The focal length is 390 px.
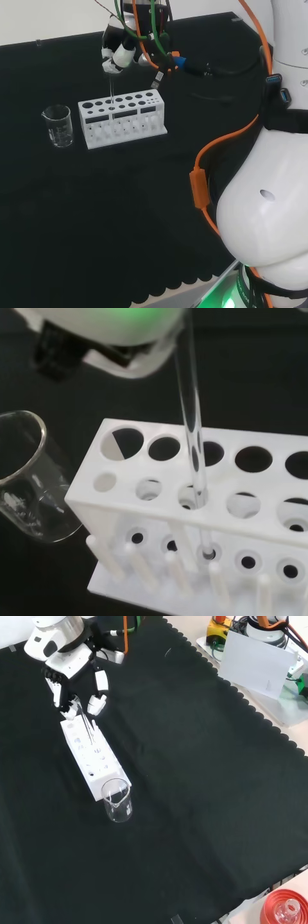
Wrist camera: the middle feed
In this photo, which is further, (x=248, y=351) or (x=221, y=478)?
(x=248, y=351)

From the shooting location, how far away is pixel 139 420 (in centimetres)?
40.2

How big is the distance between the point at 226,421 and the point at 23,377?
10.53 inches

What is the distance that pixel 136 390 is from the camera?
0.43m

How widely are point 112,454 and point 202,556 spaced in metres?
0.10

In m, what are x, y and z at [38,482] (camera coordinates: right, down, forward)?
(-0.082, 0.015, 0.278)

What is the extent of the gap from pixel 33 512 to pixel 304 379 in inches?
11.02

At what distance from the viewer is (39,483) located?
0.28 meters

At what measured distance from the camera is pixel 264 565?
0.28 m

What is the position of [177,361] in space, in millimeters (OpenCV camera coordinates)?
(10, -40, 157)

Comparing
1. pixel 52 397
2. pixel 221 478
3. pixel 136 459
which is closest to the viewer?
pixel 221 478

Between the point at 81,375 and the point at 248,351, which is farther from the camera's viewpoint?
the point at 81,375

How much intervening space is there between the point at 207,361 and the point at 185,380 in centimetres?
28.3

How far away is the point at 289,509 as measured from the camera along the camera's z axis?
300 mm

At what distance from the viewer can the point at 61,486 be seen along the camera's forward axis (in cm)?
30.1

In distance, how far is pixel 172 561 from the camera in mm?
230

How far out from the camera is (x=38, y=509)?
0.29m

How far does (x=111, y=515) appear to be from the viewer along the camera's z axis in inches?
11.13

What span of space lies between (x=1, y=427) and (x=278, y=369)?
271mm

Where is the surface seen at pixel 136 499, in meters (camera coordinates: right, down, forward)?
(-0.010, 0.023, 0.237)

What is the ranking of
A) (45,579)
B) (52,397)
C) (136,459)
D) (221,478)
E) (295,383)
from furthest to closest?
1. (52,397)
2. (295,383)
3. (45,579)
4. (136,459)
5. (221,478)

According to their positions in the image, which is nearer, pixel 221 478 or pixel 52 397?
pixel 221 478

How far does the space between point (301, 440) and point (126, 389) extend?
0.24 metres
